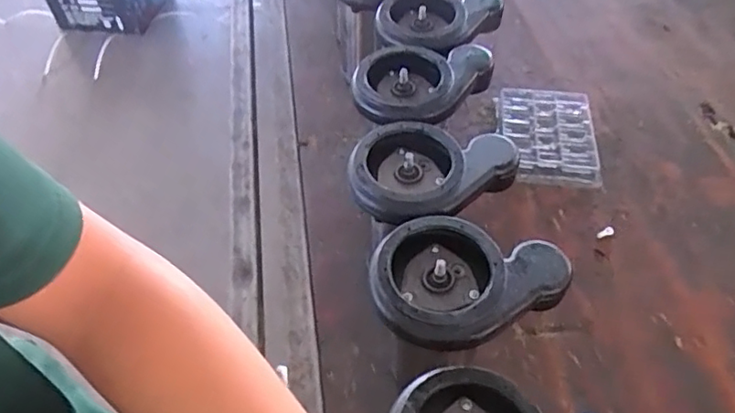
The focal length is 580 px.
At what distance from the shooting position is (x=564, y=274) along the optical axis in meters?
0.50

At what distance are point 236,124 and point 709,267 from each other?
2.252 feet

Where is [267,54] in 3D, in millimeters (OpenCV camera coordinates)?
(-179, -272, 1041)

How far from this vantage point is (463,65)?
68.0cm

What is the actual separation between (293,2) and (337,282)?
0.62 meters

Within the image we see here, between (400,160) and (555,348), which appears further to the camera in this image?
(555,348)

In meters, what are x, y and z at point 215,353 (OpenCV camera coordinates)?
(-0.081, 0.078, 0.309)

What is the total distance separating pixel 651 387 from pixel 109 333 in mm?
568

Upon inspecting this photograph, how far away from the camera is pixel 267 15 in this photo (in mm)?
1096

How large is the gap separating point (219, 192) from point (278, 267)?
1.51 meters

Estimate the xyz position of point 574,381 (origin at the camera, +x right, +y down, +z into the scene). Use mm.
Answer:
(230, 195, 648)

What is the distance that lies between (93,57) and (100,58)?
0.04 metres

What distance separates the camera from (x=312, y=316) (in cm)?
67.9

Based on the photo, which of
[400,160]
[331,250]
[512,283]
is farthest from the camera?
[331,250]

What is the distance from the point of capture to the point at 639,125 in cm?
90.6

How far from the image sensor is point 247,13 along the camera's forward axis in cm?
107.3

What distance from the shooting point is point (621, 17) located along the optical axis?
1.01 m

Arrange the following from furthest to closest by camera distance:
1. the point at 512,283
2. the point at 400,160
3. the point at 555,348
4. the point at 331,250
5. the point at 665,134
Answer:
the point at 665,134 > the point at 331,250 > the point at 555,348 > the point at 400,160 > the point at 512,283

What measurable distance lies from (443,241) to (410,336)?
10.3 cm

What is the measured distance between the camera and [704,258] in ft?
2.52

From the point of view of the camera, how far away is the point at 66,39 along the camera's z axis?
241.0 cm

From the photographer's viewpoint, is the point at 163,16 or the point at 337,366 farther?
the point at 163,16

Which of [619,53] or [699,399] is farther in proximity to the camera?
[619,53]
